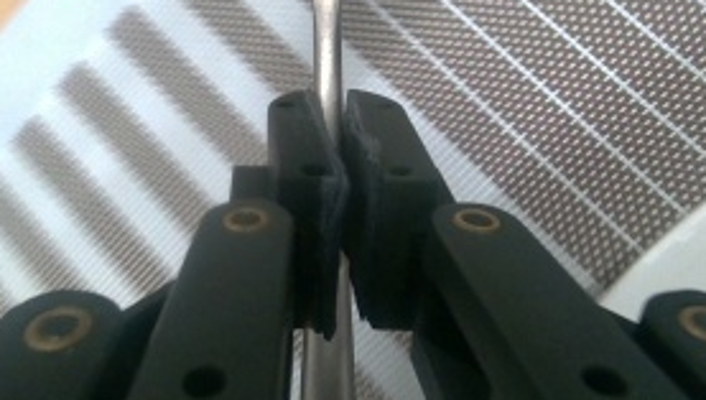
Prompt: Do you think point (x=434, y=329) or point (x=126, y=345) is closer to the camera? Reply in plain English.
Response: Point (x=126, y=345).

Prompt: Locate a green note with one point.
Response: I can't tell, because I don't see any green note.

Prompt: Compute the norm of the vector from point (x=577, y=197) to point (x=225, y=164). Reply in plain English.
Response: Roughly 3.4 inches.

Prompt: Point to the placemat, then give the depth in inches.
Response: (x=541, y=49), 5.4 inches

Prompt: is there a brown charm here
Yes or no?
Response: No.

